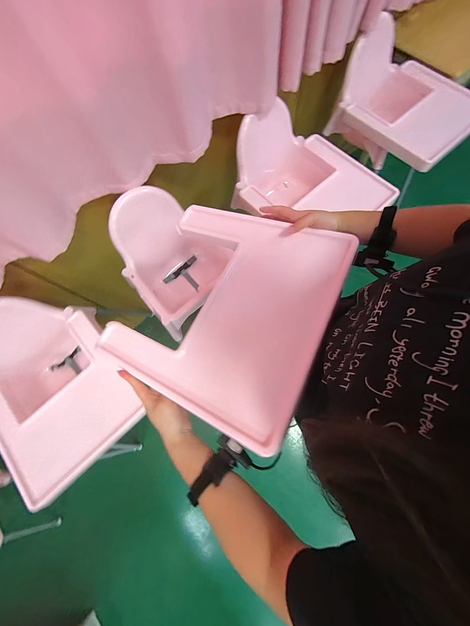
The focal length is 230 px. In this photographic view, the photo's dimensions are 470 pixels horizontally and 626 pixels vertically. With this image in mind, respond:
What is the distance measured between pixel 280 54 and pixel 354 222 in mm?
669

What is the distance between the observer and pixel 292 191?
110.0cm

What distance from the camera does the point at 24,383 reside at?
2.772 feet

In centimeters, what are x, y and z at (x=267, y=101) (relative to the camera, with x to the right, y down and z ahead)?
(10.6, -69.2, 76.0)

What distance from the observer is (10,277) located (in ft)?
2.461

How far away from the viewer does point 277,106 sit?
31.49 inches

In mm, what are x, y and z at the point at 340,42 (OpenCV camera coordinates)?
(407, -1040, 894)

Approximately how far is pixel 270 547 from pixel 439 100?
62.19 inches

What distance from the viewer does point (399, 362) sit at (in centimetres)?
20.9

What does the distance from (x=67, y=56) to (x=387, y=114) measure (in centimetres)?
133.5

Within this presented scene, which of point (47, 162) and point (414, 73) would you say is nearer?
point (47, 162)

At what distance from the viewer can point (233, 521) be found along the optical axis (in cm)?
32.5

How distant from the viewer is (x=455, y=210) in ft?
1.236

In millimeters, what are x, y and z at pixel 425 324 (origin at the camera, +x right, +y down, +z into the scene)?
(170, 10, 208)

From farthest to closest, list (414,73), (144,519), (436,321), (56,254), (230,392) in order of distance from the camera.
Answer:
(144,519), (414,73), (56,254), (230,392), (436,321)

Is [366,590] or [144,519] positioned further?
[144,519]

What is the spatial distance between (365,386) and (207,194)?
3.422ft

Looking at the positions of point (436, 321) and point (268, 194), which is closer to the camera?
point (436, 321)

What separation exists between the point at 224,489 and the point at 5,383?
88.5cm

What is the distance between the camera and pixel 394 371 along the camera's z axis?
0.693 feet

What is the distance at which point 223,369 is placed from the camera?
433 millimetres

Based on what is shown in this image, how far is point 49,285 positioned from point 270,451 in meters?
0.979

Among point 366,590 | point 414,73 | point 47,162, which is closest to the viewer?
point 366,590
